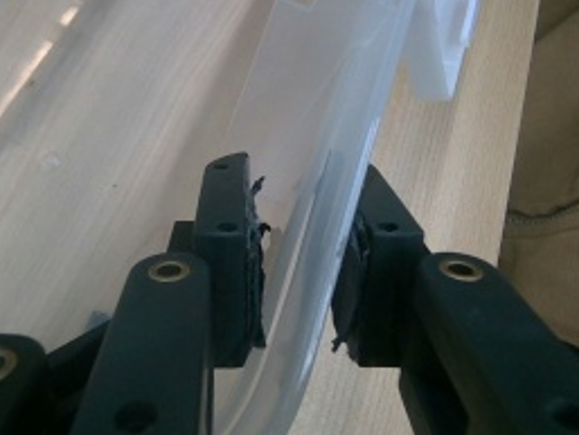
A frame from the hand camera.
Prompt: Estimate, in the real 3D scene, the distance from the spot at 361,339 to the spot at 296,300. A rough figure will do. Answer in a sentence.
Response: They're about 13 mm apart.

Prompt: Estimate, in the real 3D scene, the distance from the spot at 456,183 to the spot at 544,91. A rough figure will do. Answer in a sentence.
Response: They're about 84 mm apart.

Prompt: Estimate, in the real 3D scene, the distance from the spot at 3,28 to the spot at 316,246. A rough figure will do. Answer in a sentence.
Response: They're about 158 mm apart.

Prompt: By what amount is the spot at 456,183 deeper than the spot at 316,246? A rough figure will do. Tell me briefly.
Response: Roughly 120 mm.

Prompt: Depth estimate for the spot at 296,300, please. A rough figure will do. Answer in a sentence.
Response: Its depth is about 87 mm.

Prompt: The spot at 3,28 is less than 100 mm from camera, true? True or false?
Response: False.

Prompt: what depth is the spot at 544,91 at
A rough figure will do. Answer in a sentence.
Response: It's 247 mm away.

